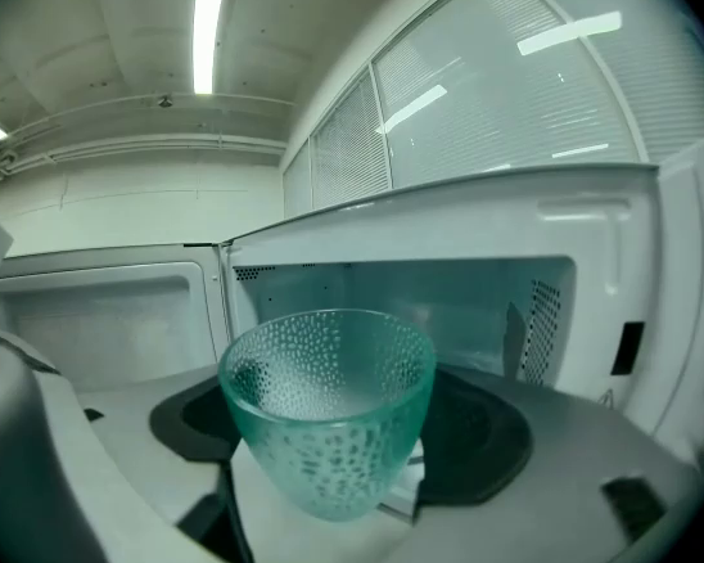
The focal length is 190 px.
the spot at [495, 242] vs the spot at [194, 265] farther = the spot at [194, 265]
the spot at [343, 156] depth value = 136.9 centimetres
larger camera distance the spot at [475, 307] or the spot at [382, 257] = the spot at [475, 307]
